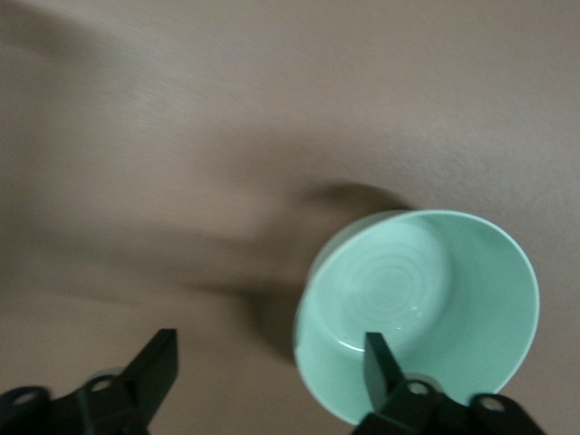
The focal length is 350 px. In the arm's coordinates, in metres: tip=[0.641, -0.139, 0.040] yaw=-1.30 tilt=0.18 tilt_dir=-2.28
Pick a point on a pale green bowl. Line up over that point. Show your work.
Pale green bowl: pixel (435, 281)
Spot straight below the gripper: (267, 309)
Offset right in the picture ≈ 0.101 m
Offset up in the picture ≈ 0.012 m
Picture right, in the arm's axes = (cos(yaw), sin(yaw)) = (cos(-1.30), sin(-1.30)) = (0.267, -0.964)
Picture up, in the arm's axes = (-sin(yaw), cos(yaw)) = (0.964, 0.267)
Move = offset right * picture right + offset up * picture up = 0.101 * (0.267, -0.964) + 0.012 * (0.964, 0.267) = (0.039, -0.094) m
New position = tip + move = (0.641, -0.139) + (0.039, -0.094) = (0.680, -0.233) m
Length of the move = sqrt(0.039^2 + (-0.094)^2) = 0.102 m
Lined up before the move (within 0.02 m)? 0.102 >= 0.02, so no
